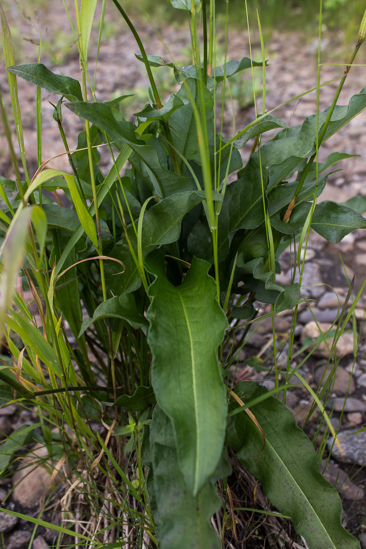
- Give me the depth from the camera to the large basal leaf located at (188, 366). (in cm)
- about 39.0 cm
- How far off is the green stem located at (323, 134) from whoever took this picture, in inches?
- about 18.3 in
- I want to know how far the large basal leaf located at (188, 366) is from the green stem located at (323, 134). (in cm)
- about 25.9 cm
